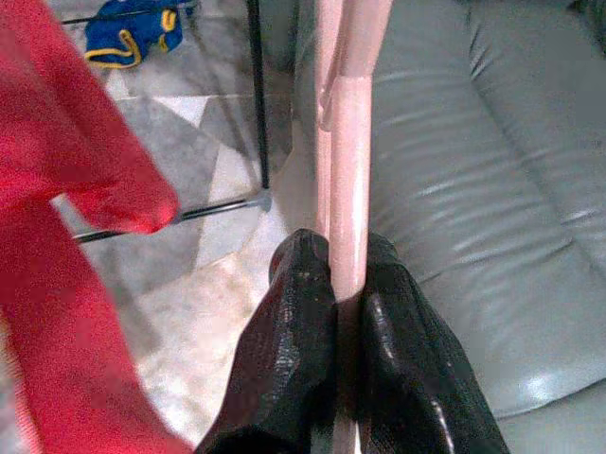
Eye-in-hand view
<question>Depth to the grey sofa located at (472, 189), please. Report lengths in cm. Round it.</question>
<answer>Maybe 47 centimeters.</answer>
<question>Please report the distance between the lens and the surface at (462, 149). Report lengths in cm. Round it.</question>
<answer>That's 49 centimeters.</answer>
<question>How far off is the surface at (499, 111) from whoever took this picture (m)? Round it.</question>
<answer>Roughly 0.54 meters from the viewpoint.</answer>
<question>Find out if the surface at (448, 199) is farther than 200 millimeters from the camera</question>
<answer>Yes</answer>
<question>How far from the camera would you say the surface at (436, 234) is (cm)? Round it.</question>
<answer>It's about 45 centimeters away.</answer>
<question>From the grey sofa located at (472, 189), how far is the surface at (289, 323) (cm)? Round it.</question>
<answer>The distance is about 46 centimeters.</answer>
